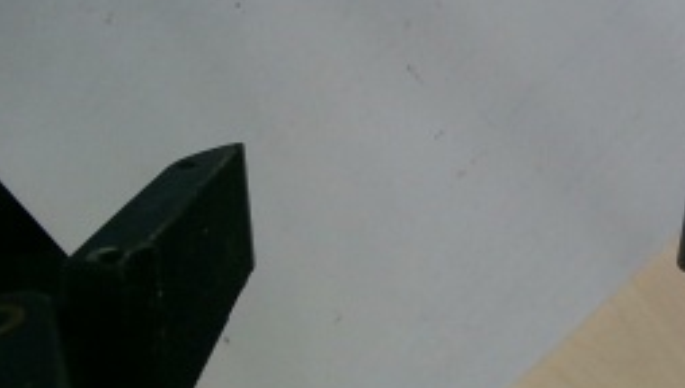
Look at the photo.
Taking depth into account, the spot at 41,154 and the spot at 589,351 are 364 mm apart.
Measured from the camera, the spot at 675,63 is 328 mm away.
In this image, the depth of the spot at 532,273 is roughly 353 mm.
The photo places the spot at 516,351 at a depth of 359 mm.
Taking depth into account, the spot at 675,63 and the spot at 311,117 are 225 mm apart.
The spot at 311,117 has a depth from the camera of 365 mm.
